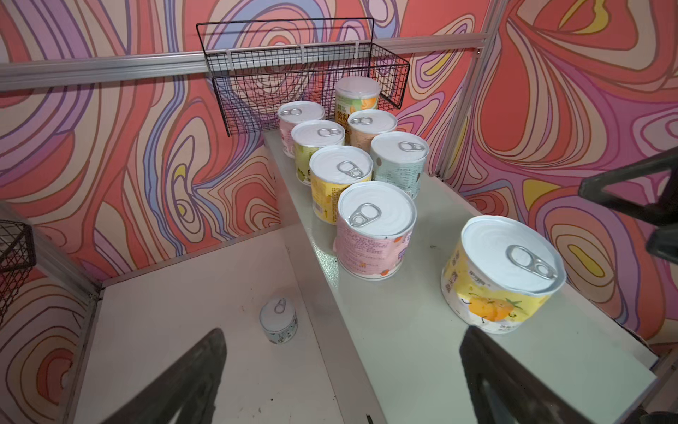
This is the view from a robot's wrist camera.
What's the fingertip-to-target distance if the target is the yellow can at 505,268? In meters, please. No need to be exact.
0.15m
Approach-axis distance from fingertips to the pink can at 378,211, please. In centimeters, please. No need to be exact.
14cm
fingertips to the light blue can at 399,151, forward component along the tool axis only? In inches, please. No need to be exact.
9in
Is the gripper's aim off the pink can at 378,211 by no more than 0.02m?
no
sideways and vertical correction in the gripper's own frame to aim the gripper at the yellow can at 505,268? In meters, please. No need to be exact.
0.13m right, 0.03m down
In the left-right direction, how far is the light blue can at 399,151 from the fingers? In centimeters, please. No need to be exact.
8cm right
